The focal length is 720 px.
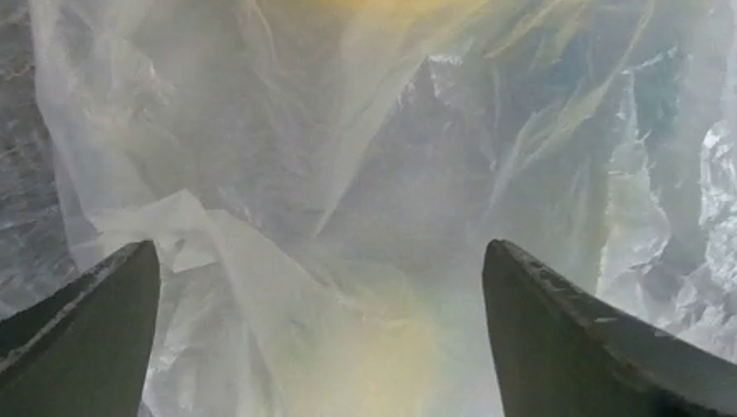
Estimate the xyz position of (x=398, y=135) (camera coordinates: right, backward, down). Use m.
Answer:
(0.008, -0.190, -0.019)

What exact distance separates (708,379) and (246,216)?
0.397 ft

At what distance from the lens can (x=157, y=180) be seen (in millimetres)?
170

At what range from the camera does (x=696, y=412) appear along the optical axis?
7.0 centimetres

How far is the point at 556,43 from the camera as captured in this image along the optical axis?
0.655 feet

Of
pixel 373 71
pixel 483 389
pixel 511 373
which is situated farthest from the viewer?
pixel 483 389

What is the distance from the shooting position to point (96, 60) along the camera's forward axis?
158 mm

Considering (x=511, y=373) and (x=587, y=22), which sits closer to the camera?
(x=511, y=373)

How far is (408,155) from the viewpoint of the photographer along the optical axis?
0.192m

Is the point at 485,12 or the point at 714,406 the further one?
the point at 485,12

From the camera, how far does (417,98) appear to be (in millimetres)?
190

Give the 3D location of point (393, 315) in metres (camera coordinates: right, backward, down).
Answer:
(0.006, -0.197, 0.029)

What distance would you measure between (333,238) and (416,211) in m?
0.024

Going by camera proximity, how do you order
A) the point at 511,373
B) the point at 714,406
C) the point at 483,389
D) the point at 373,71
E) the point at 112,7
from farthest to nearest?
1. the point at 483,389
2. the point at 373,71
3. the point at 112,7
4. the point at 511,373
5. the point at 714,406

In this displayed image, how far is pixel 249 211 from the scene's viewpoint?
0.181 meters

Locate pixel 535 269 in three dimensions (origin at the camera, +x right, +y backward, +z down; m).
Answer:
(0.029, -0.130, 0.011)

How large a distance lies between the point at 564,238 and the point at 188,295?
0.105m

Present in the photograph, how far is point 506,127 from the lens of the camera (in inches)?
7.88

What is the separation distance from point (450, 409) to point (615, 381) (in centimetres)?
12.3

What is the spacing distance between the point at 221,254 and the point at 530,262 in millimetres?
80

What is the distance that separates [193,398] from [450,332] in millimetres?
72

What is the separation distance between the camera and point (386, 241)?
19.4 cm

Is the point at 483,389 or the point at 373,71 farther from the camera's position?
the point at 483,389
